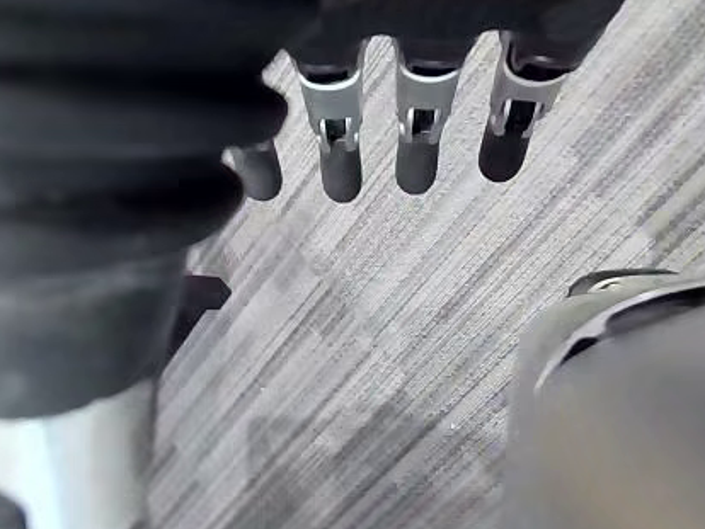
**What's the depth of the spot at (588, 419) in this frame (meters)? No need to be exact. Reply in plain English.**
I'd estimate 0.15 meters.

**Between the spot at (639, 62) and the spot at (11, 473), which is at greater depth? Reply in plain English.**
That's the spot at (639, 62).

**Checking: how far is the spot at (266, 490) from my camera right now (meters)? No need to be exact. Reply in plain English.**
It's about 0.72 meters away.

